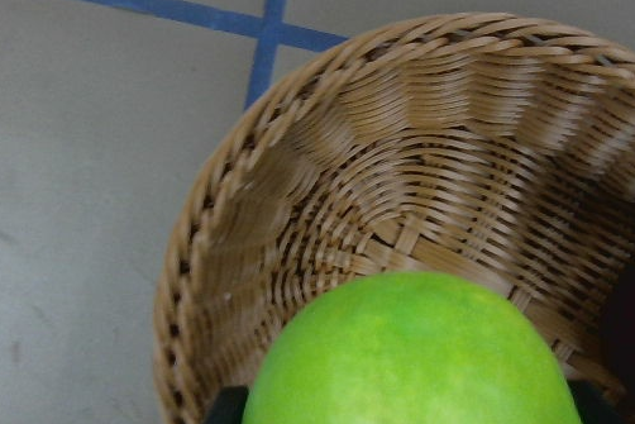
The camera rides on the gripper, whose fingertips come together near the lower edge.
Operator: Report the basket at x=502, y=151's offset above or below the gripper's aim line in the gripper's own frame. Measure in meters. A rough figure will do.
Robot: Up: 0.06 m
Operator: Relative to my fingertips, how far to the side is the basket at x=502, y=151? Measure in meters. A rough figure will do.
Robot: Right: 0.06 m
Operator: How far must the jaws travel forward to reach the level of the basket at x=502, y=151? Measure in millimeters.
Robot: 125 mm
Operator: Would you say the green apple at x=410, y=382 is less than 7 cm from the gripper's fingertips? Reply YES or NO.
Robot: YES
